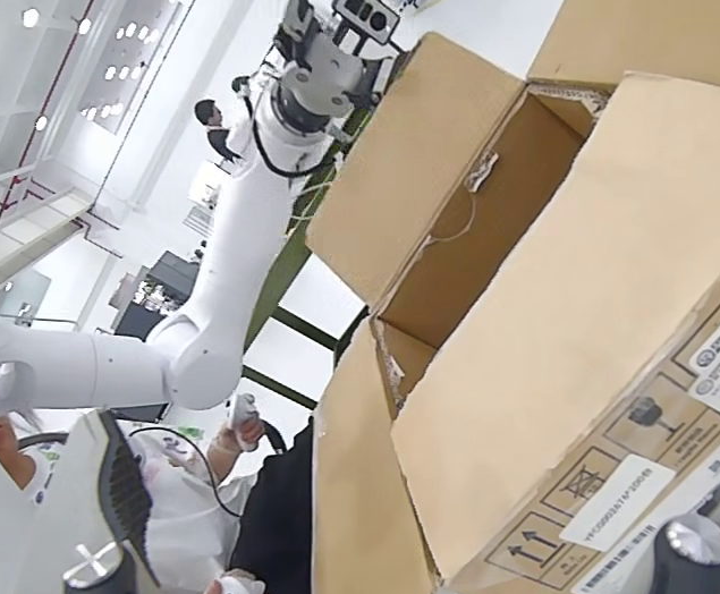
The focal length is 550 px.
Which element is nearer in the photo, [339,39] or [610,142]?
[610,142]

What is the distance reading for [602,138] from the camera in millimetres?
272

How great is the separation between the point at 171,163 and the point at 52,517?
6846 millimetres

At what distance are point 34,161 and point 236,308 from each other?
6.91m

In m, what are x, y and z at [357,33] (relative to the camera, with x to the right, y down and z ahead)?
(-0.005, -0.270, 0.597)

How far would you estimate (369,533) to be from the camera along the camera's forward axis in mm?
299

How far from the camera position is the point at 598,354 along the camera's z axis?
20.6cm

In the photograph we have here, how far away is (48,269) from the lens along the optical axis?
240.70 inches

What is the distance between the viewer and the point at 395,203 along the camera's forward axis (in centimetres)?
54.5

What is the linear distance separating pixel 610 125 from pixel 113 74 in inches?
285.65

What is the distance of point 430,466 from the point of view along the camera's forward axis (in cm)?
27.1

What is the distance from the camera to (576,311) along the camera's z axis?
0.23 metres

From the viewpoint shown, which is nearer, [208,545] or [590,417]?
[590,417]

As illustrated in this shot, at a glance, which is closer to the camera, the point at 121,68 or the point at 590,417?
the point at 590,417

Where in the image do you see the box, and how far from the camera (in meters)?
(613, 253), 0.226 meters

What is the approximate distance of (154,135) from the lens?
21.263 feet

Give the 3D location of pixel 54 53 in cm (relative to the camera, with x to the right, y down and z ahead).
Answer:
(-326.4, -257.0, 629.3)

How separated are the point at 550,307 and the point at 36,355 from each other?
54.5cm
